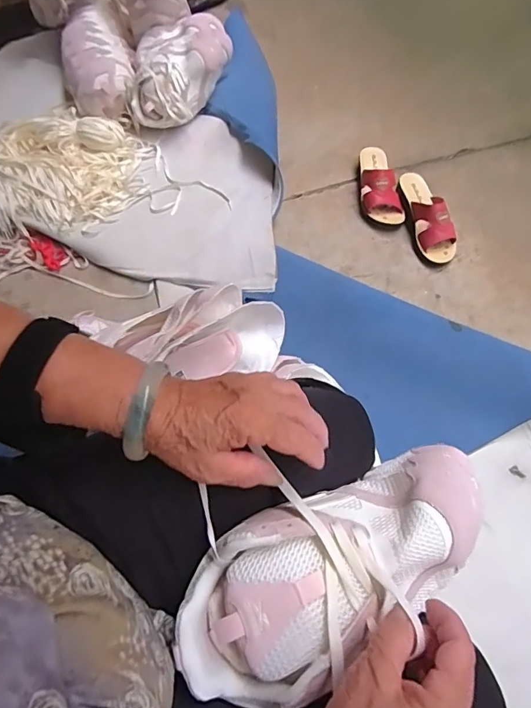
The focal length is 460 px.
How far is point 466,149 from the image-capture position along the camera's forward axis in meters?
1.075

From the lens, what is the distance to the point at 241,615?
1.040 ft

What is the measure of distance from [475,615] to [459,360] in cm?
38.9

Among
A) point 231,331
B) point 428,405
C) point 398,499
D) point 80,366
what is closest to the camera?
point 80,366

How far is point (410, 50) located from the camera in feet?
4.069

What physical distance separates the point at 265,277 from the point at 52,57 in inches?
33.38

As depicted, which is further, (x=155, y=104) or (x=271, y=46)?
(x=271, y=46)

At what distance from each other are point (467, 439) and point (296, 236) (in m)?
0.539

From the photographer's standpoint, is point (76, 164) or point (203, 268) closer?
point (203, 268)

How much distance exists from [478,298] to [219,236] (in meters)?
0.538

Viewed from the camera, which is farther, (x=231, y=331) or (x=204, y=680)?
(x=231, y=331)

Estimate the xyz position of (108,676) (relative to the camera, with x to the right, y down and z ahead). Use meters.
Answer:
(-0.088, 0.183, 0.271)

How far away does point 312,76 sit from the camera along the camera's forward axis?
1.184 m

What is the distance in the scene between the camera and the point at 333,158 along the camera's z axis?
41.98 inches

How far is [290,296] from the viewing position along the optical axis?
89.3 centimetres

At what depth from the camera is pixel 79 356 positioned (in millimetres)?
290

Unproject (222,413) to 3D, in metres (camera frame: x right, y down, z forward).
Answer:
(-0.026, 0.037, 0.290)

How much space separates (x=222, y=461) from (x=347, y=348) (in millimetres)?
592

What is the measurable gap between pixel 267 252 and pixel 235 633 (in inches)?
27.91

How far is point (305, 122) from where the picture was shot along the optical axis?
1.125m

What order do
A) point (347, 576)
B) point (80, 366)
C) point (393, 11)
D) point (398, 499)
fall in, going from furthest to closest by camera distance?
point (393, 11), point (398, 499), point (347, 576), point (80, 366)

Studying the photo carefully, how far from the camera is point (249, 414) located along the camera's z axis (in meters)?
0.290

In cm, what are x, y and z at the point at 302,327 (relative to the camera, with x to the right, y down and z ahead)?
(7.2, -5.3, 88.1)
